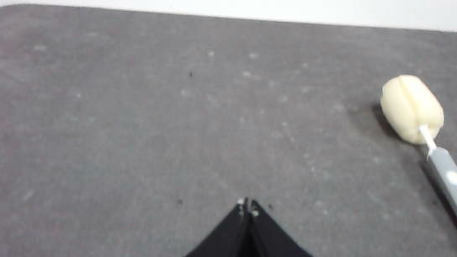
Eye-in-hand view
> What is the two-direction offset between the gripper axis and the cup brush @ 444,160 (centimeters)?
Right 17.9 cm / down 7.1 cm
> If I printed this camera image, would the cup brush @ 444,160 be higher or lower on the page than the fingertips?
Higher
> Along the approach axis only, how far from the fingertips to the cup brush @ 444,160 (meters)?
About 0.204 m
